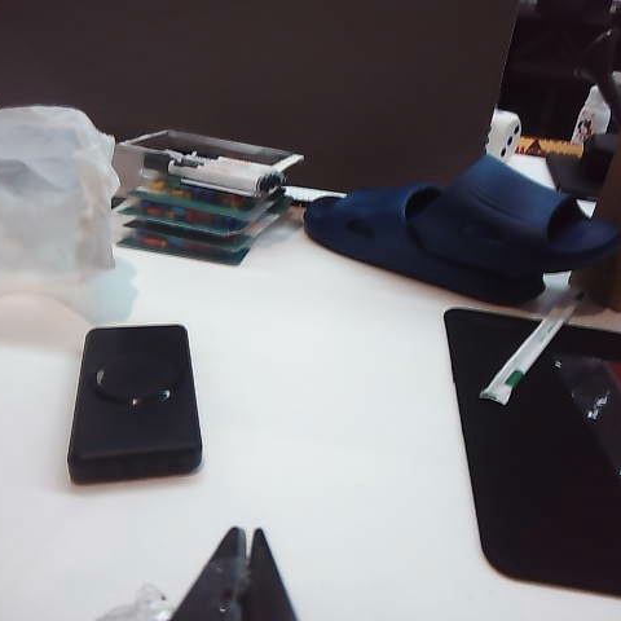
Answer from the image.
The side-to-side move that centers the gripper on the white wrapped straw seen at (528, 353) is 181 millimetres to the right.
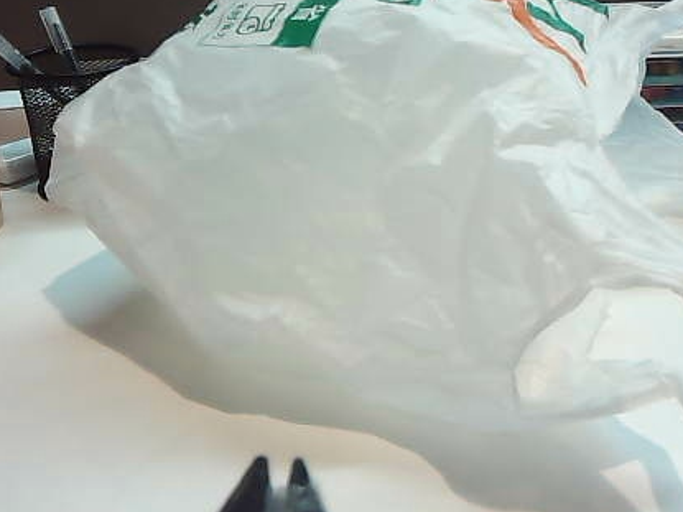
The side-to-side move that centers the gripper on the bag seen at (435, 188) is 42 millimetres to the right.
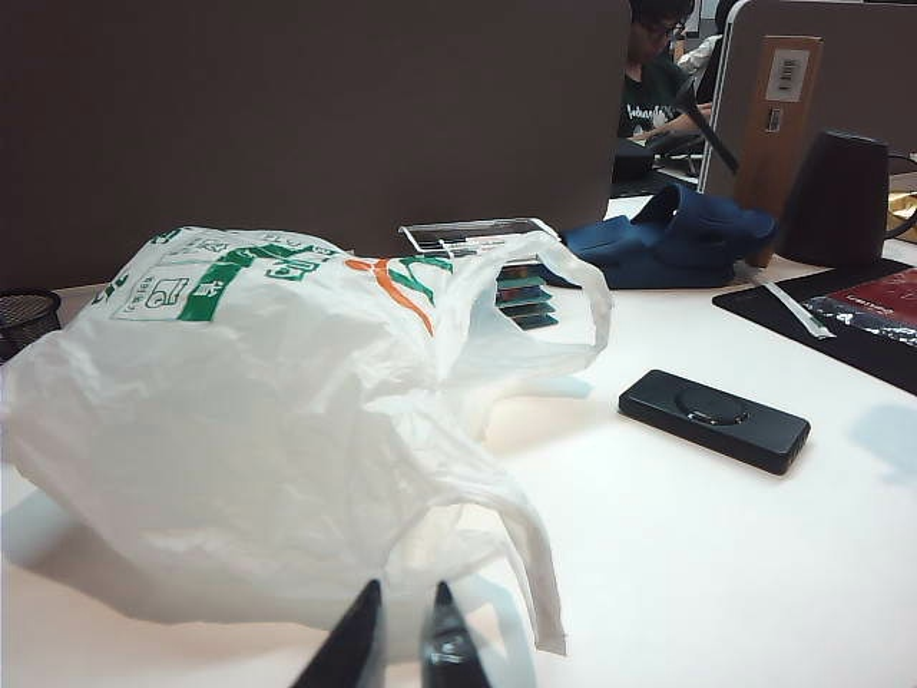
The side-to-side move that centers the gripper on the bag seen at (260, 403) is 107 millimetres to the left.
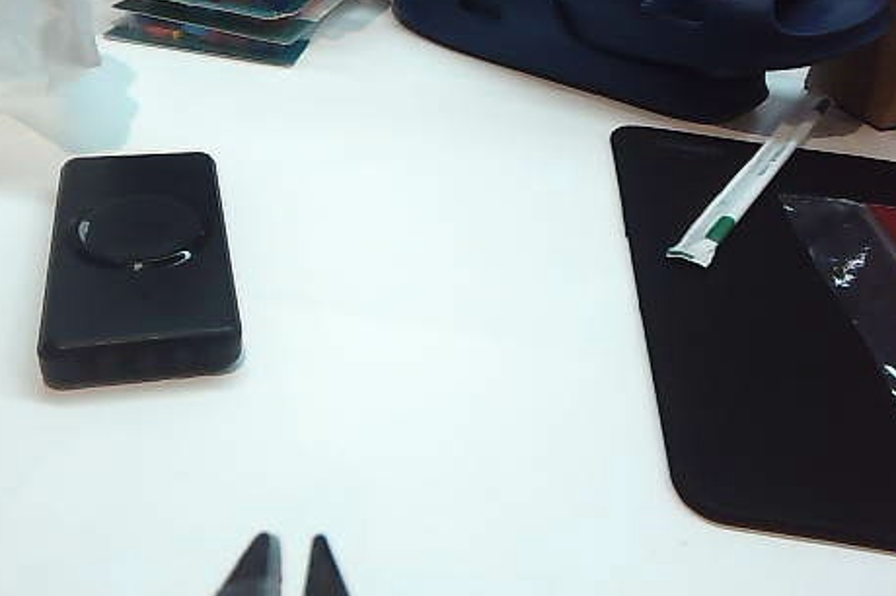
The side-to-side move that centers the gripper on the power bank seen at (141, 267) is 84 millimetres to the left.
